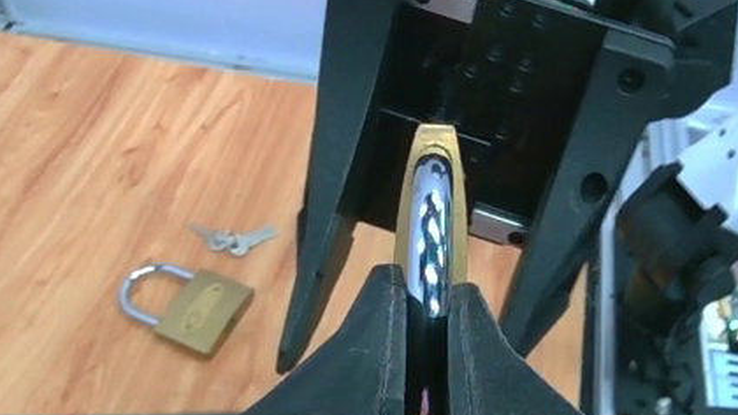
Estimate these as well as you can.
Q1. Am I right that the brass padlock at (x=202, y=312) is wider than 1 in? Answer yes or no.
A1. Yes

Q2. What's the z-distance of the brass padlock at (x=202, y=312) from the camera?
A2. Around 23.1 in

